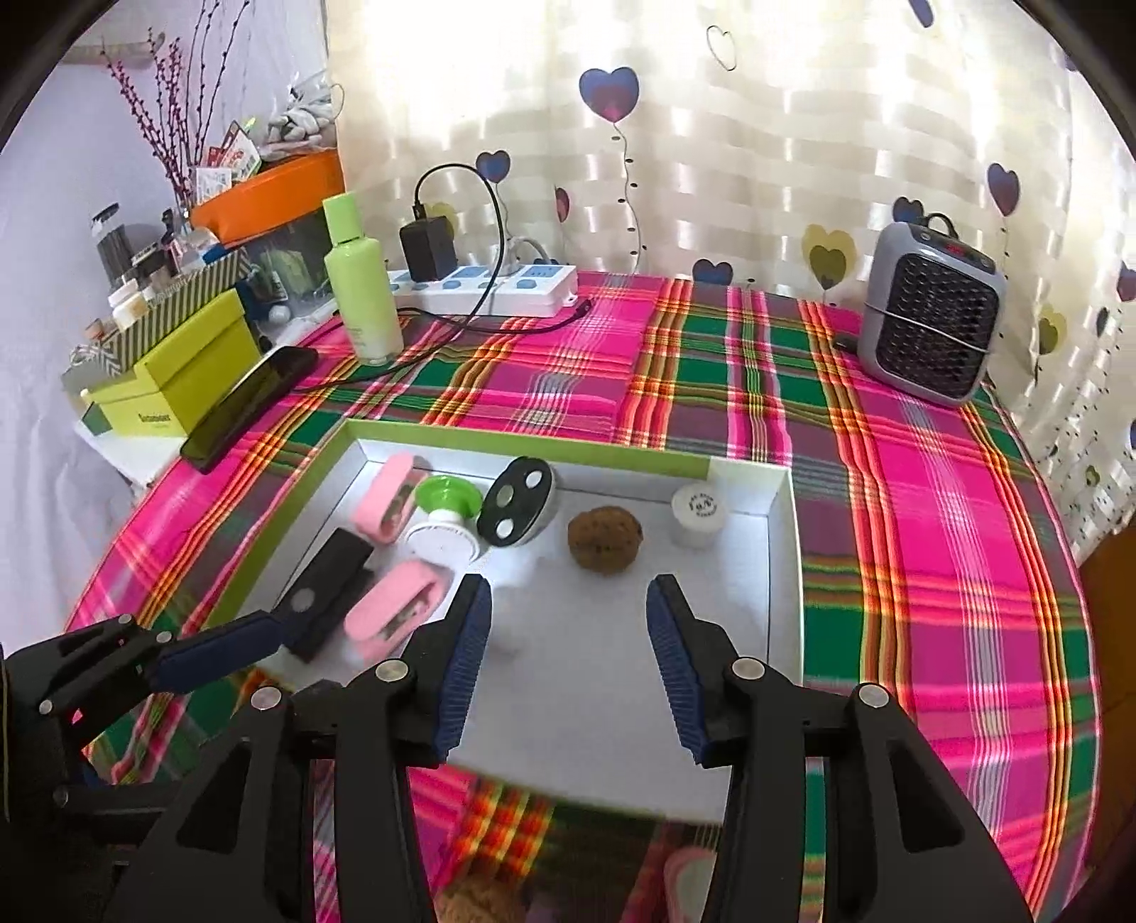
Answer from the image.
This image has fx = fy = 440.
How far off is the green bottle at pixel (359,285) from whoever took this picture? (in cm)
Close to 29.5 cm.
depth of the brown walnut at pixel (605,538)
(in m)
Roughly 0.176 m.
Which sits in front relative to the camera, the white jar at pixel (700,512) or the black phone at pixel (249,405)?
The white jar is closest.
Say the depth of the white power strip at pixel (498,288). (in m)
Its depth is about 0.375 m.
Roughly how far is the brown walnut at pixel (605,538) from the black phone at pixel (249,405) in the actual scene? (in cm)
33.8 cm or so.
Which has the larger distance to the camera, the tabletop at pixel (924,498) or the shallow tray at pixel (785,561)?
The tabletop, it's more distant.
